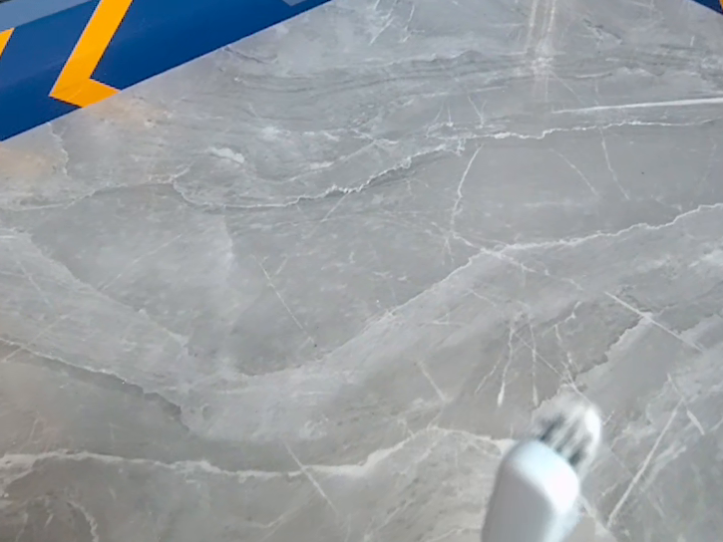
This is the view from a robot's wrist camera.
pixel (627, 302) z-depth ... 13.4 in
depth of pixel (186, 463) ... 11.5 in
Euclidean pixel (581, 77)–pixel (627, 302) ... 7.3 in
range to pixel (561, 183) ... 15.5 in
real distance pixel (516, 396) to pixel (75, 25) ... 13.5 in
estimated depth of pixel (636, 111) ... 17.1 in
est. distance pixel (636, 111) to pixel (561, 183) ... 3.6 in
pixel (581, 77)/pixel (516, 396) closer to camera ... pixel (516, 396)
